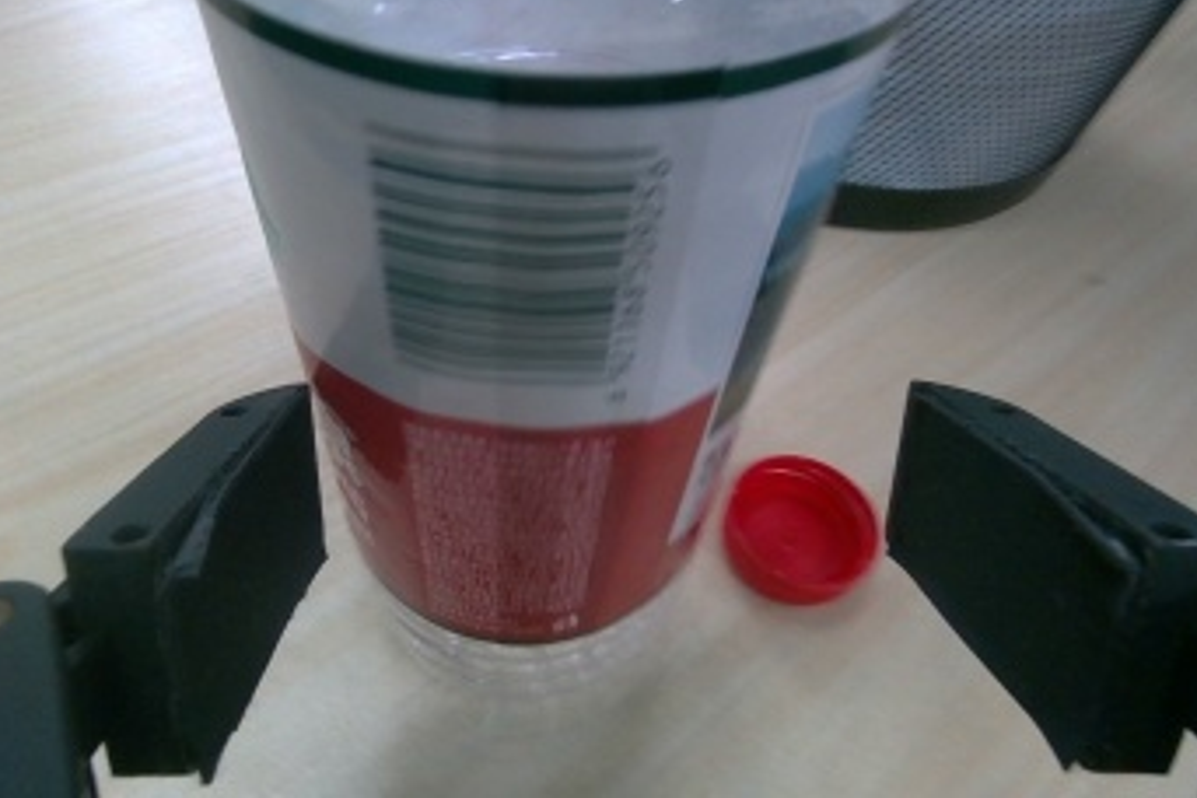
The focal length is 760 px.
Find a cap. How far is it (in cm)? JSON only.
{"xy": [803, 530], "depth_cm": 17.1}
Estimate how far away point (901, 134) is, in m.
0.226
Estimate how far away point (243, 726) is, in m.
0.142
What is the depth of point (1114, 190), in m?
0.277
